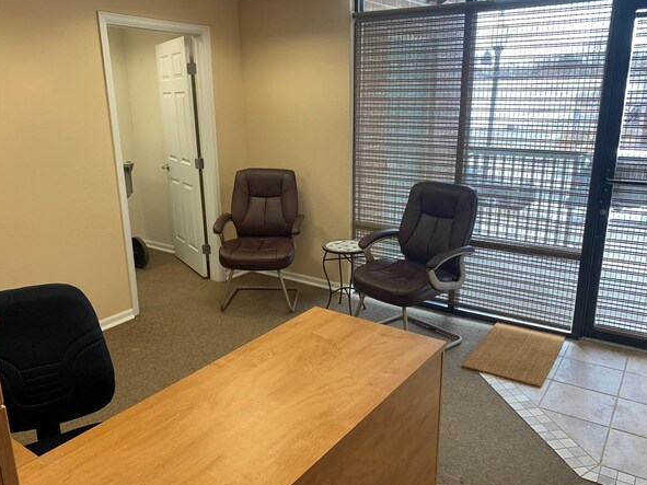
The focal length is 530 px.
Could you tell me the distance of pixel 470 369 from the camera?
3198 millimetres

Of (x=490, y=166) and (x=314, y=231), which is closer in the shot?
(x=490, y=166)

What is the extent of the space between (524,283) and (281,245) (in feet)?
5.93

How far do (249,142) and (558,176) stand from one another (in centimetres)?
267

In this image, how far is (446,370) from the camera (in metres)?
3.20

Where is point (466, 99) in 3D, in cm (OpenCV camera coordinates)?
(98, -98, 362)

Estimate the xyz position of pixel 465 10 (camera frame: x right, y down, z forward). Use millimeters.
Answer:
(941, -1534, 3499)

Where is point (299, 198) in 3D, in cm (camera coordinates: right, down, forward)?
(-21, -38, 462)

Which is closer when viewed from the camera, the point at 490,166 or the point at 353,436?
the point at 353,436

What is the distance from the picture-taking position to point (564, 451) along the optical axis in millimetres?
2450

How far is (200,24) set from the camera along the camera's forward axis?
424 centimetres

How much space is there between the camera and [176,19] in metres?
4.03

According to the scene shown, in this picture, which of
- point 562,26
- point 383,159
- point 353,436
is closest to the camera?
point 353,436

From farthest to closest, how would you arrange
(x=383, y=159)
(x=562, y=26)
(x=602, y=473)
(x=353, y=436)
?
1. (x=383, y=159)
2. (x=562, y=26)
3. (x=602, y=473)
4. (x=353, y=436)

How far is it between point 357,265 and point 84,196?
2.16 metres

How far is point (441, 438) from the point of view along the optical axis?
2543 mm

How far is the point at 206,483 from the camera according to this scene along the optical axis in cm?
122

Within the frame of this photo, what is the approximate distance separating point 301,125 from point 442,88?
4.09 ft

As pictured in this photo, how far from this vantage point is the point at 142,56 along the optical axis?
5.22 meters

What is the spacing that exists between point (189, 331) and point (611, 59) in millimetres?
3219

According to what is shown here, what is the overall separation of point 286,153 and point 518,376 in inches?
103

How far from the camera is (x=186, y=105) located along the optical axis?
4.54m

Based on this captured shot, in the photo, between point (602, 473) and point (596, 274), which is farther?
point (596, 274)
